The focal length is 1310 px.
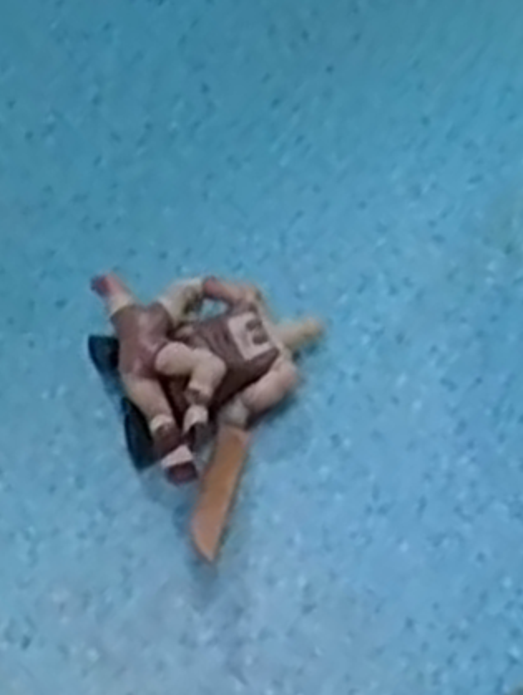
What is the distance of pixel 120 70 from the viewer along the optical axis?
40.7 cm

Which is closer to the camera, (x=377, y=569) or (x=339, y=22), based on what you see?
(x=377, y=569)

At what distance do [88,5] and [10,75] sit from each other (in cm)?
3.6

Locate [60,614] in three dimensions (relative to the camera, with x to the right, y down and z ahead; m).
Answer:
(-0.050, 0.067, 0.332)

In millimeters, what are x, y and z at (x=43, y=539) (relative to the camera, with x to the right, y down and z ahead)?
(-56, 50, 341)

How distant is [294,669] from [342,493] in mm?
48

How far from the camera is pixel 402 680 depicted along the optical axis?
0.330 metres

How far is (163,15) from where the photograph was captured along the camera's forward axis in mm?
417

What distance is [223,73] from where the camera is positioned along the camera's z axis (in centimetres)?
40.8

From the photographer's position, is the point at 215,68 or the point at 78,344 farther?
the point at 215,68

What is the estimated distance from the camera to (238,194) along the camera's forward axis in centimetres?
38.9

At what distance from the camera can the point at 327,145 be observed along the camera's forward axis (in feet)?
1.308

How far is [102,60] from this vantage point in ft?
1.340

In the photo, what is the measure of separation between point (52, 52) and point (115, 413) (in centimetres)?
12.7

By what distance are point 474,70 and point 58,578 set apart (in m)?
0.200

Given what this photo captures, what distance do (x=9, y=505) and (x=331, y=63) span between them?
170 mm

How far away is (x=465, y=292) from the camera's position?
377 millimetres

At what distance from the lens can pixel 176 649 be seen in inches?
13.00

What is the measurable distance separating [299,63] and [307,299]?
0.084 meters

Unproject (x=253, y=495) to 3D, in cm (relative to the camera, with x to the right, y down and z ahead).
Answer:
(-0.2, 3.9, 34.9)
